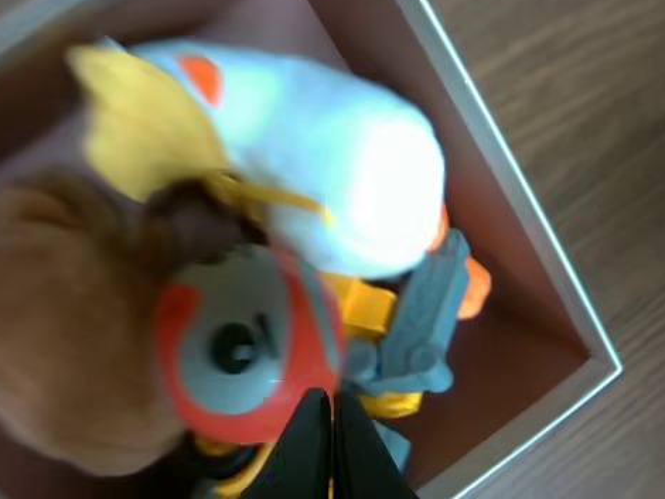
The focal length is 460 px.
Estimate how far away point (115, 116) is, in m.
0.135
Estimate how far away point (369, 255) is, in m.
0.166
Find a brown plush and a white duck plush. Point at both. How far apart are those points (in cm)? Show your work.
Brown plush: at (43, 274), depth ≈ 14.1 cm
White duck plush: at (307, 146), depth ≈ 15.4 cm
Difference in the image plane ≈ 9.2 cm
Depth difference = 15.4 − 14.1 = 1.3 cm
Total distance = √(difference in the image plane² + depth difference²) = √(9.2² + 1.3²) = 9.3 cm
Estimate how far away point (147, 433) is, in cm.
15.1
